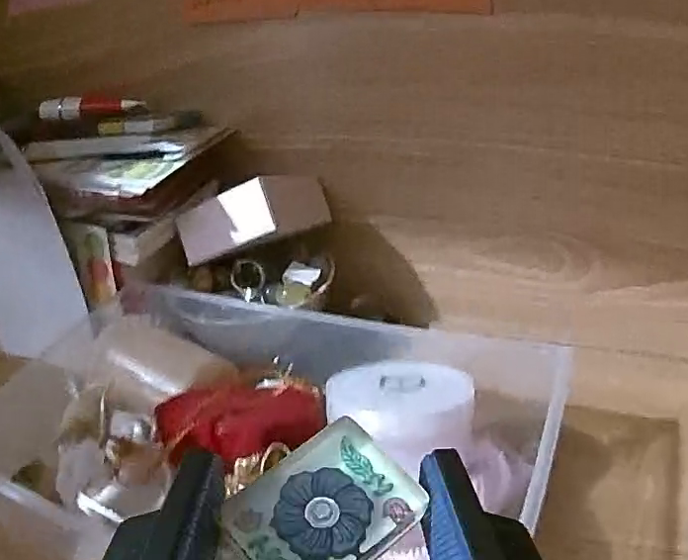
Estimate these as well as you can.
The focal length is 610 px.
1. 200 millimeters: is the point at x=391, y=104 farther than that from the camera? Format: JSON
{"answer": true}
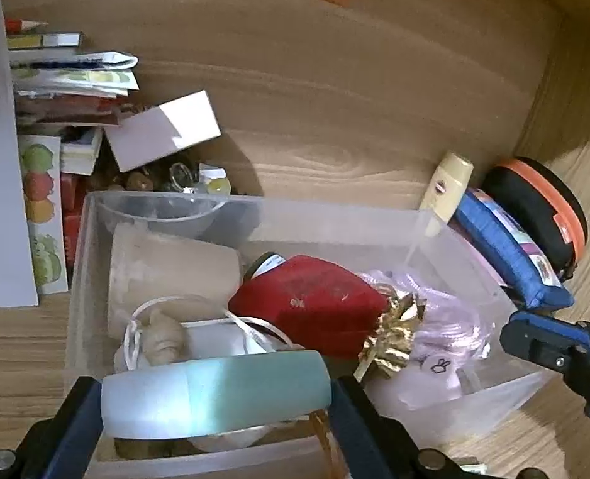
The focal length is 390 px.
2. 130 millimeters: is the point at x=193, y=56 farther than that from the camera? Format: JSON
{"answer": true}
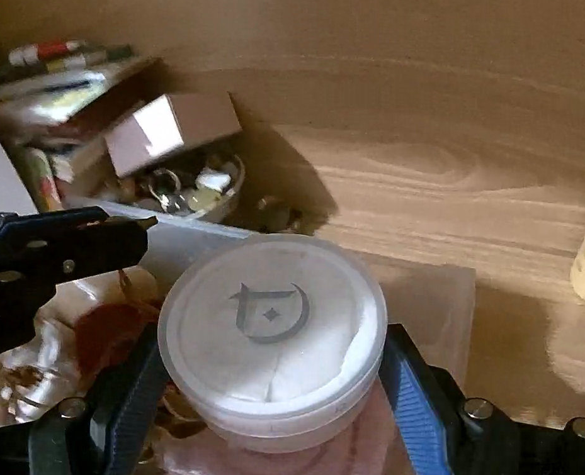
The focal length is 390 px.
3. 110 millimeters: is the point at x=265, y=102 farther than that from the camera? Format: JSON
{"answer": true}
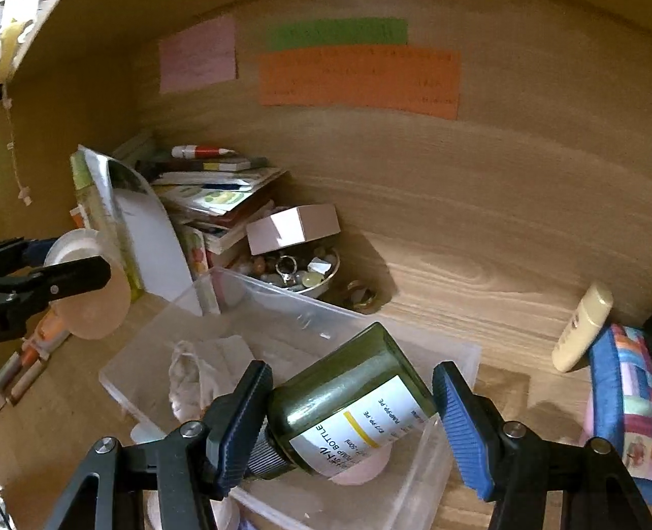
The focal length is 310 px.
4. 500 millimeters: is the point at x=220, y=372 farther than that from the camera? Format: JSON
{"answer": false}
